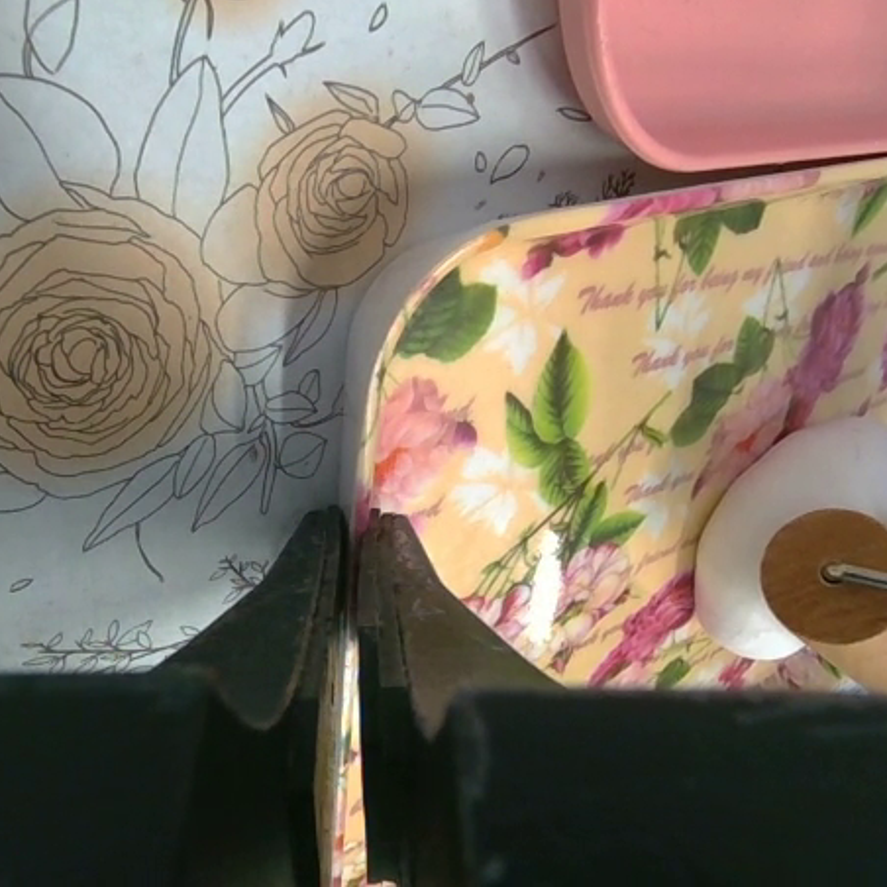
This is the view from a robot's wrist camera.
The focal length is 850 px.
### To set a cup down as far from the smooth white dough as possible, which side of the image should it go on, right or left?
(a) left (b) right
(a) left

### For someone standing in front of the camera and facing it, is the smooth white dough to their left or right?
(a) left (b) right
(a) left

